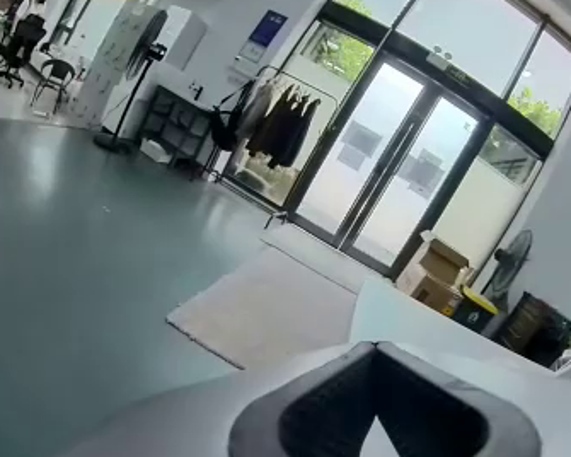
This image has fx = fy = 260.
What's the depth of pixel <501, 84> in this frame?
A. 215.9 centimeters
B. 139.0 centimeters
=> A
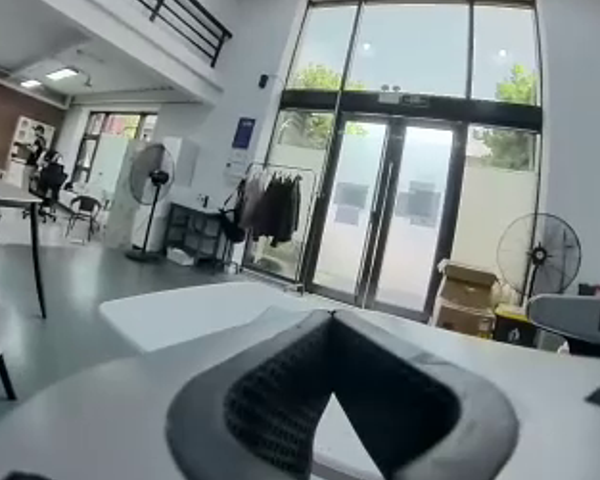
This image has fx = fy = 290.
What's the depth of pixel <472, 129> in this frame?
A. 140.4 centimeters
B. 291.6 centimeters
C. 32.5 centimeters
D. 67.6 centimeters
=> B
